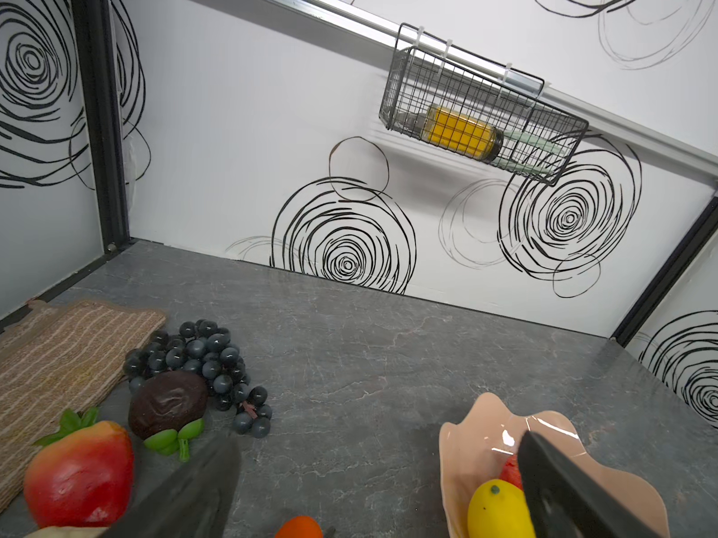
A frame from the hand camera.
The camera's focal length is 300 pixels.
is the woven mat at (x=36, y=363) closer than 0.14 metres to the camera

no

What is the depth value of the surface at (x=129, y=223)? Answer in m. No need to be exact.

roughly 0.62 metres

